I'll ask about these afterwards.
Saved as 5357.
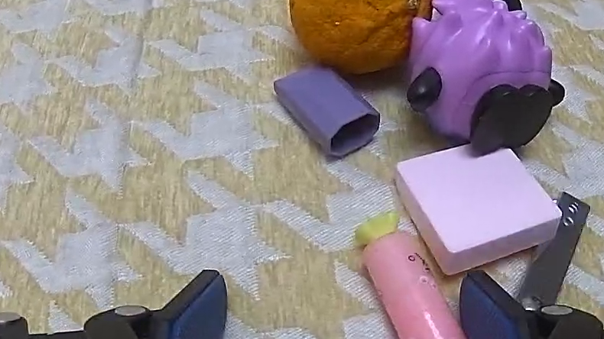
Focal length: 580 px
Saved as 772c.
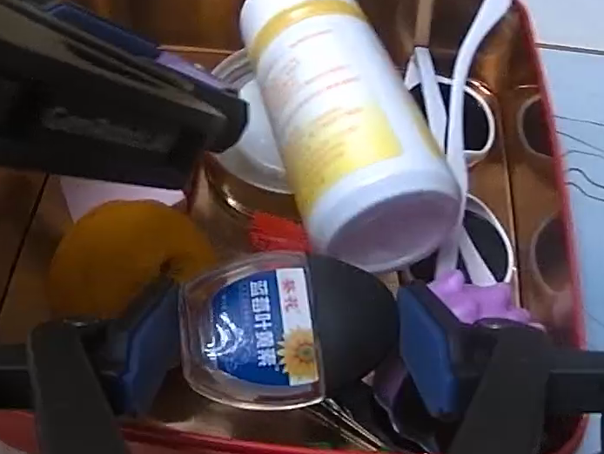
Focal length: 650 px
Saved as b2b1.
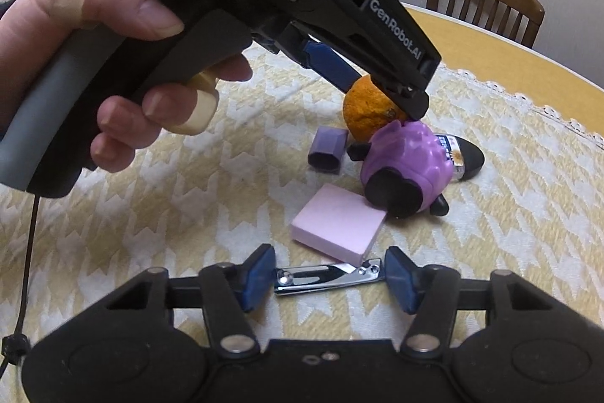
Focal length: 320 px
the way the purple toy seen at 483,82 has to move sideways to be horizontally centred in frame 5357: left.
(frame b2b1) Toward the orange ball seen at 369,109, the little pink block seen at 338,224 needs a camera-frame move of 1 inch to the right, 3 inches up and 1 inch forward.
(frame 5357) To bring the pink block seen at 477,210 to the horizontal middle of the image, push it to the left.
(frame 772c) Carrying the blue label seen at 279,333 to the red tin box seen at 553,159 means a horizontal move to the right in the frame.
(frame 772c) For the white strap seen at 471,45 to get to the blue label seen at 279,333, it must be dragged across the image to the left.
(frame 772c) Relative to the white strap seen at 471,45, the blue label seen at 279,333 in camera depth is closer.
